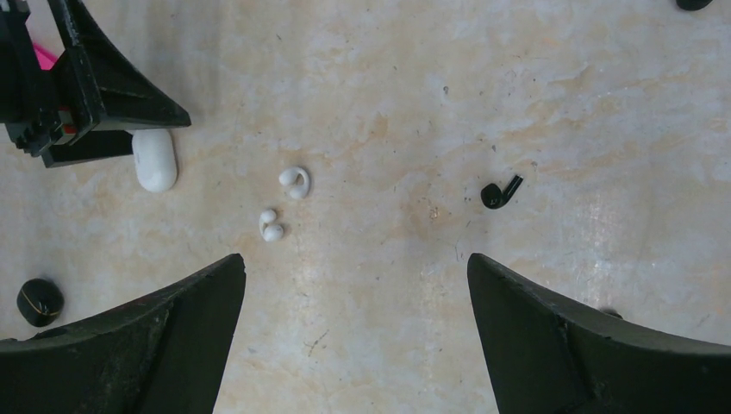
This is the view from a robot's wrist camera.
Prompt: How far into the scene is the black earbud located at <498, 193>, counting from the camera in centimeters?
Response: 26

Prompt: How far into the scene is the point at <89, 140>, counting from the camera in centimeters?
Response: 33

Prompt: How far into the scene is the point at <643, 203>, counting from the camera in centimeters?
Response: 24

